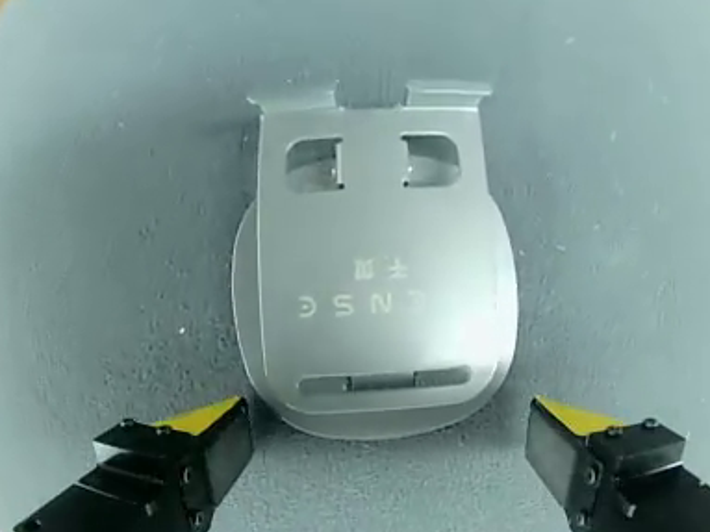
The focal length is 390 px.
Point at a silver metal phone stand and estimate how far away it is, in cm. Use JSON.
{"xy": [377, 286], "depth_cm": 9.5}
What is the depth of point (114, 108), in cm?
11.1
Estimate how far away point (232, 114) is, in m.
0.114
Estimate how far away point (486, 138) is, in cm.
11.8
